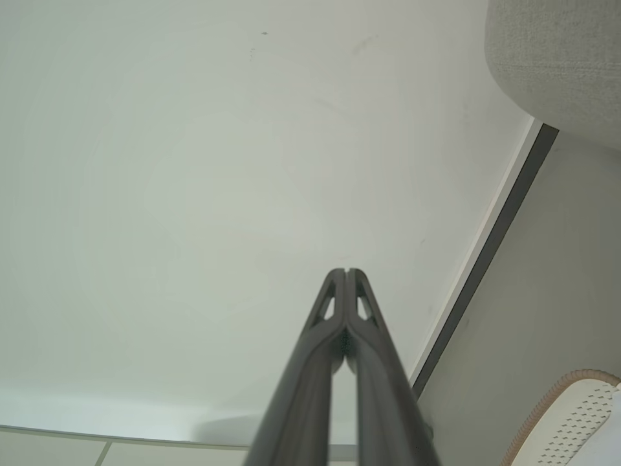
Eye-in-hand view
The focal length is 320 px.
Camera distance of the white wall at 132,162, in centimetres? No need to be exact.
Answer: Approx. 66 centimetres.
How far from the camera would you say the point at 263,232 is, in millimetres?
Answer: Approx. 719 millimetres.
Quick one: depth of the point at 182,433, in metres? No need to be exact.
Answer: Approx. 1.07 metres.
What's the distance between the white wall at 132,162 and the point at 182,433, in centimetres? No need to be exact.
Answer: Approx. 92 centimetres.
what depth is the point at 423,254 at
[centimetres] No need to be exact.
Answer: Approx. 73 centimetres.
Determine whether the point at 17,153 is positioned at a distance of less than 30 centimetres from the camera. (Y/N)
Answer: N.
